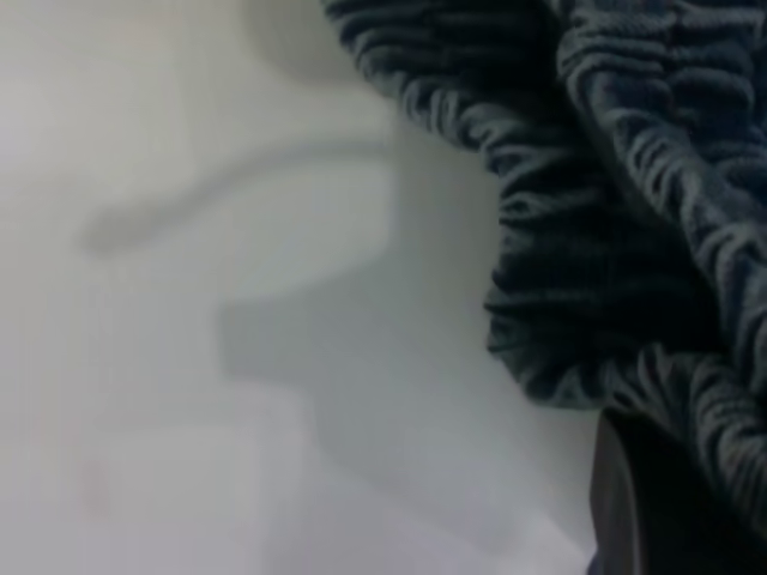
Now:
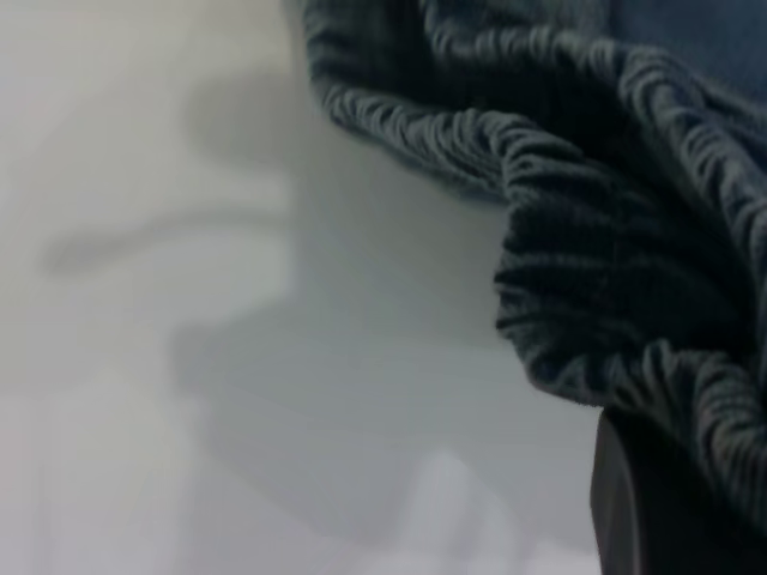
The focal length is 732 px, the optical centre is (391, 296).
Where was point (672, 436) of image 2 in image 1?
on the gripper
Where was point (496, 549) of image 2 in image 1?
out of view
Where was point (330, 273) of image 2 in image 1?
[417, 251]
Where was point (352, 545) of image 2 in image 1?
out of view
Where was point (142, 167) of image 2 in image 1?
[158, 123]
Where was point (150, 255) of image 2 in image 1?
[180, 242]
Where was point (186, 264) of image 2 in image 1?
[227, 250]
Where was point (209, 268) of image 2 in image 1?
[257, 254]
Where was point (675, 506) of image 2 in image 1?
on the gripper
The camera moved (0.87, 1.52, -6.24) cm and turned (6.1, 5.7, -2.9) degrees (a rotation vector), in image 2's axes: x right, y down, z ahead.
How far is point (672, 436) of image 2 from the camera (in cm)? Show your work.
Match in image 1: it moves with the camera, so can't triangulate
Estimated depth ~ 11.4 cm
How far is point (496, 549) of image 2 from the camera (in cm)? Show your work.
Match in image 1: out of view, so can't triangulate
Estimated depth ~ 25.3 cm
